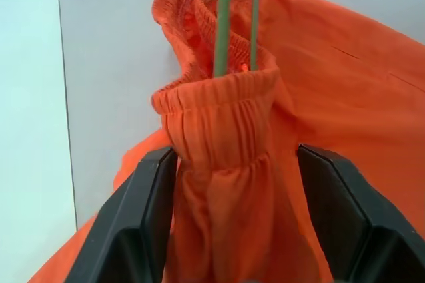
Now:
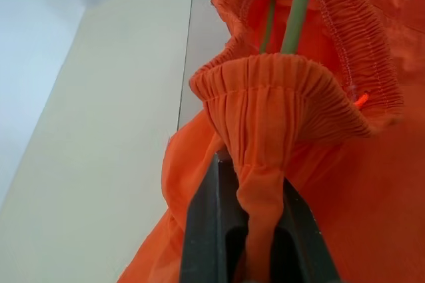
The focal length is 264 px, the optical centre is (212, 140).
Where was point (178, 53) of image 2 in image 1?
[48, 3]
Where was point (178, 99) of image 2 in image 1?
[59, 63]
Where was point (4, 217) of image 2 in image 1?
out of view
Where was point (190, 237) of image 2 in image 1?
on the gripper
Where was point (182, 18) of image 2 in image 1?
out of view
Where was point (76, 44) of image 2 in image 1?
out of view
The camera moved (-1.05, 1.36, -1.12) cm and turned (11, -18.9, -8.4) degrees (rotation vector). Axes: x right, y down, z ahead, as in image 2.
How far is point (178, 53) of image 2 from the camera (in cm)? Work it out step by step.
In image 1: (48, 3)
Lens distortion: small
Without the rotation = (48, 3) rotated by (-11, 18.9, 8.4) degrees = (172, 62)
Shift in y = 62 - 53 = 9 px, too small to triangulate
Estimated depth ≈ 41.5 cm
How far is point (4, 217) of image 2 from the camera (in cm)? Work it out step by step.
In image 1: out of view, so can't triangulate
Estimated depth ≈ 45.5 cm
